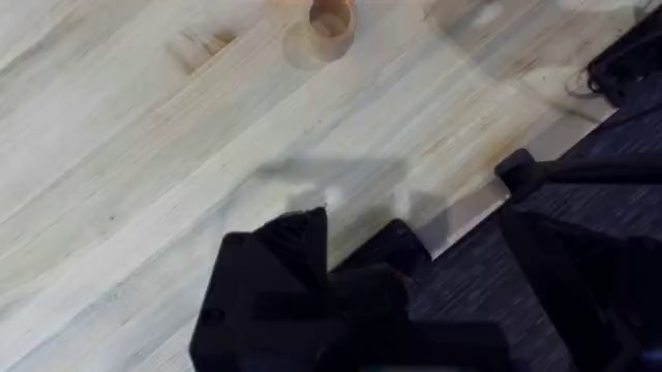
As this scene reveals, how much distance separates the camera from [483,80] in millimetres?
461

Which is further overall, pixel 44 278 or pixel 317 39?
pixel 44 278

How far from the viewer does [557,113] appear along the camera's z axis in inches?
18.36

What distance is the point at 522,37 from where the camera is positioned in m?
0.461

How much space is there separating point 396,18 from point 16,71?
447mm

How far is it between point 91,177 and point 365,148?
0.324 meters

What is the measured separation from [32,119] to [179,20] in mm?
205

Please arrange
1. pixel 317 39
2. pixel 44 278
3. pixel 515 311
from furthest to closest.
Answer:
pixel 515 311, pixel 44 278, pixel 317 39

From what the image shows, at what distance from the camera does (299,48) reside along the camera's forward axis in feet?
1.471

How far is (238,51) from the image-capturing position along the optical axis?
44.5 cm

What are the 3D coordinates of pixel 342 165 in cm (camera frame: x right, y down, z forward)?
(1.8, -2.9, 45.5)

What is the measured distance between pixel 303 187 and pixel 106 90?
0.839 feet

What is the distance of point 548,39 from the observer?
0.463m

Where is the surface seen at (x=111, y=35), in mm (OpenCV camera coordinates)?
(-252, -179, 437)

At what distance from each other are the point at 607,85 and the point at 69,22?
0.642 meters

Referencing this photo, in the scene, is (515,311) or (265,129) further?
(515,311)

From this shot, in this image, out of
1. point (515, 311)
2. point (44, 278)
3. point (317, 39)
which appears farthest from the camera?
point (515, 311)

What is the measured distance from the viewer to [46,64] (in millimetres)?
434

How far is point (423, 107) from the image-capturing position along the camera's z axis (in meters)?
0.458

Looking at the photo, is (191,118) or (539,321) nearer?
(191,118)

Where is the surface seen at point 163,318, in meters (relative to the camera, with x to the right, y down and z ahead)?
(-0.195, 0.154, 0.449)

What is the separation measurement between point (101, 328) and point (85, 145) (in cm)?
21.6

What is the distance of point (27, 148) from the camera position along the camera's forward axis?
1.429 feet
